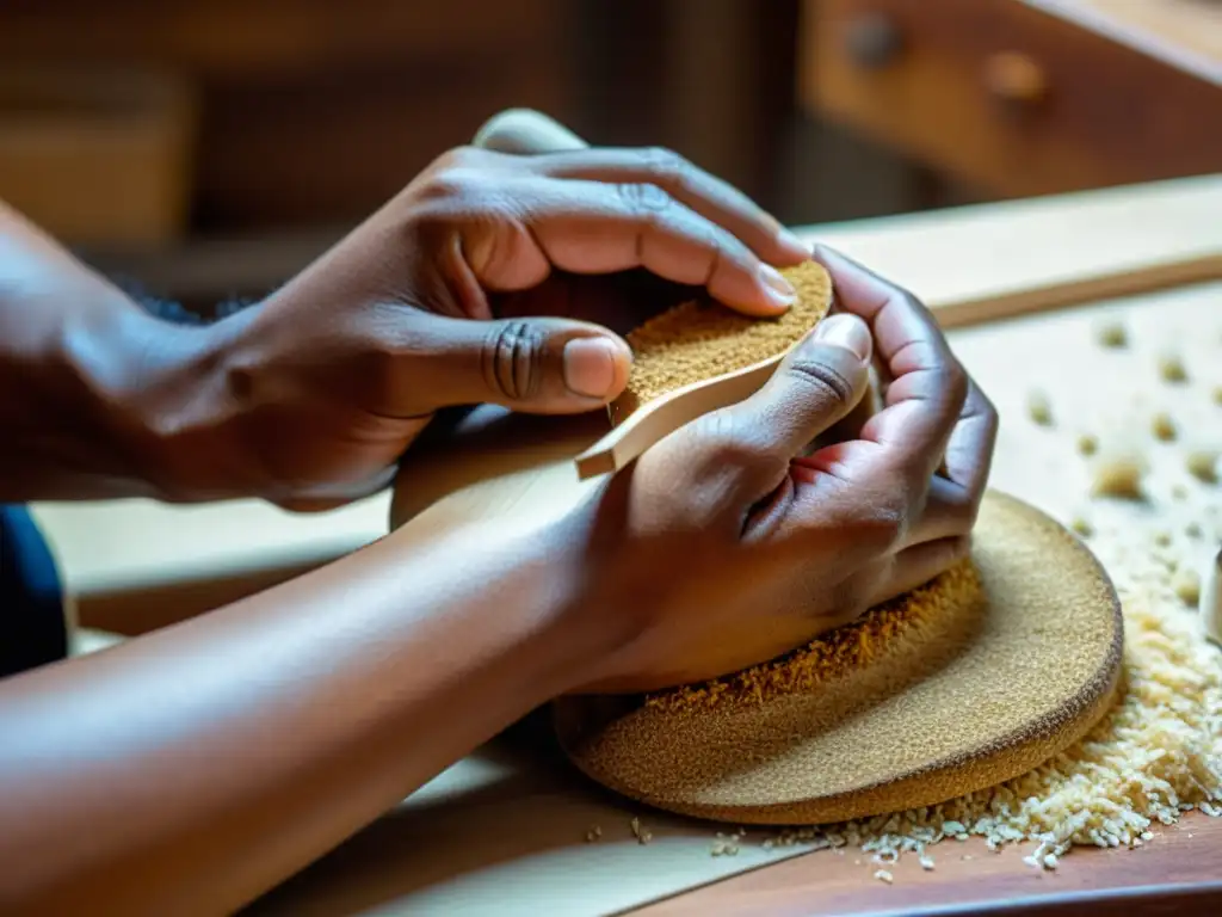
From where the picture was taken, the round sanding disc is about 0.661 m away.
